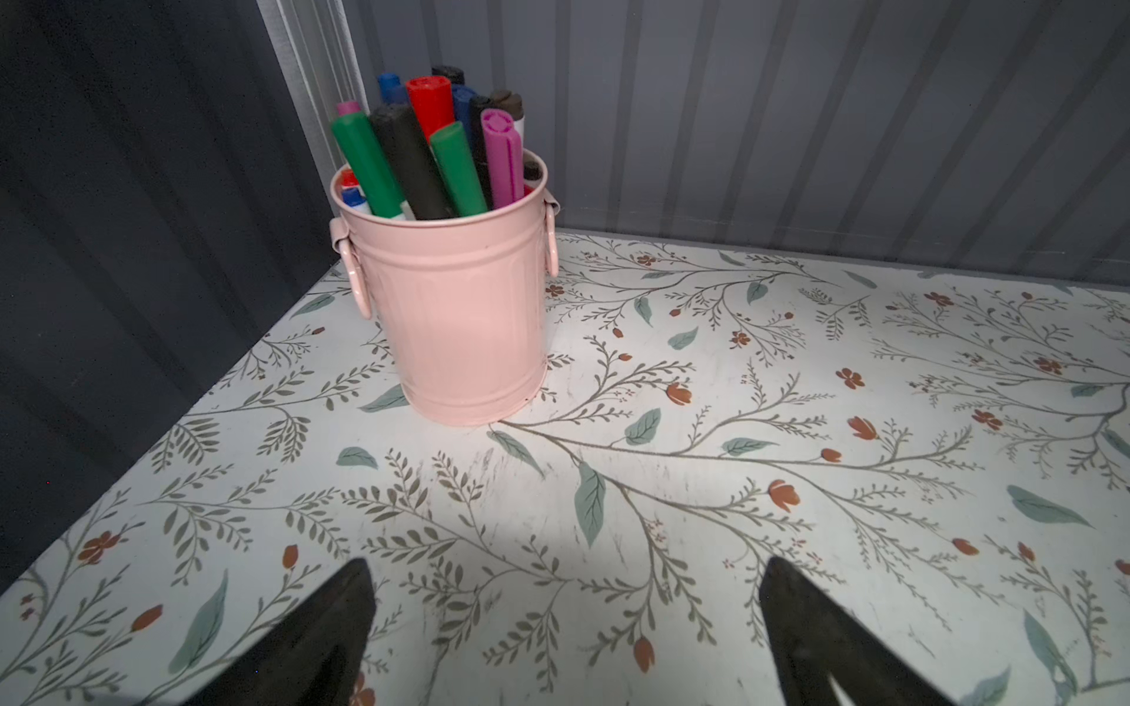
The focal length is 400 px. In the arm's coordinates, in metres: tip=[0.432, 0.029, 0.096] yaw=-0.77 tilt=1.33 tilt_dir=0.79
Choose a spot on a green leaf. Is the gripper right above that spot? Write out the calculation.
Green leaf: pixel (209, 616)
Going straight down, the gripper lands at: (557, 672)
Offset right in the image ≈ -0.142 m
Offset up in the image ≈ 0.017 m
Image right, in the arm's axes = (cos(yaw), sin(yaw)) = (cos(-0.77), sin(-0.77)) = (0.718, -0.696)
Image up, in the arm's axes = (-sin(yaw), cos(yaw)) = (0.696, 0.718)
Move = offset right × image right + offset up × image up = -0.142 × (0.718, -0.696) + 0.017 × (0.696, 0.718) = (-0.090, 0.111) m
New position = tip + move = (0.432, 0.029) + (-0.090, 0.111) = (0.342, 0.140) m
Distance to move = √((-0.090)² + 0.111²) = 0.143 m
Lined up (within 0.02 m)? 0.143 ≥ 0.02, so no
